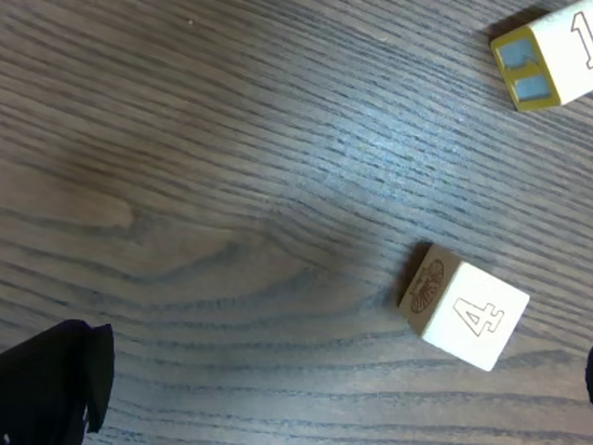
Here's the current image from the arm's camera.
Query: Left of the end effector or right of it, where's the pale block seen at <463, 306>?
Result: It's right for the pale block seen at <463, 306>.
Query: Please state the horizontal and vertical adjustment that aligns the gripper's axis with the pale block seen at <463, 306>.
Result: The gripper should go 4.5 cm to the right and 3.8 cm down.
